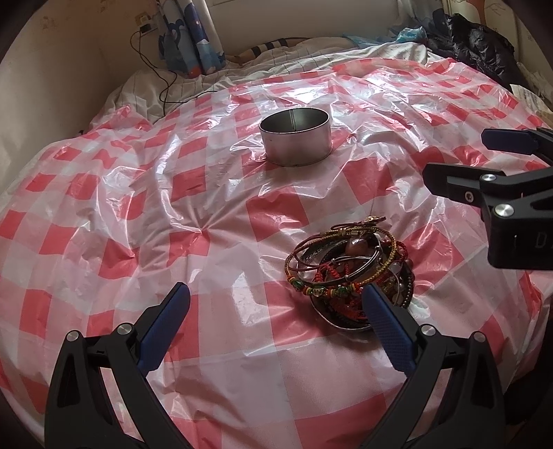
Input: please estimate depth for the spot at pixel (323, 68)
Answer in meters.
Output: Roughly 0.572 meters from the viewpoint.
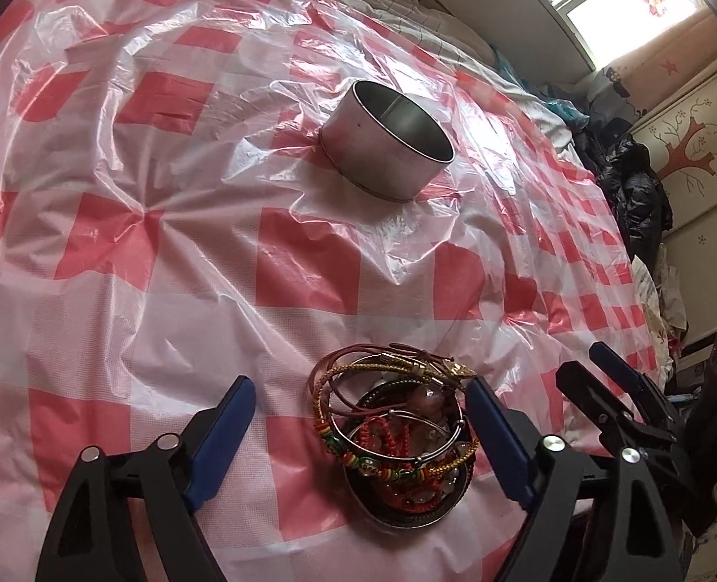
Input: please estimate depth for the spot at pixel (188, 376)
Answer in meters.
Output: Roughly 0.101 meters from the viewpoint.
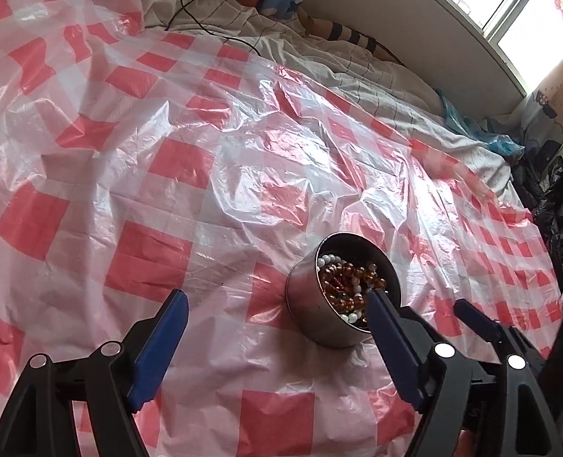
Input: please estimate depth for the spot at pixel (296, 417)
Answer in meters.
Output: Roughly 0.167 meters from the viewpoint.
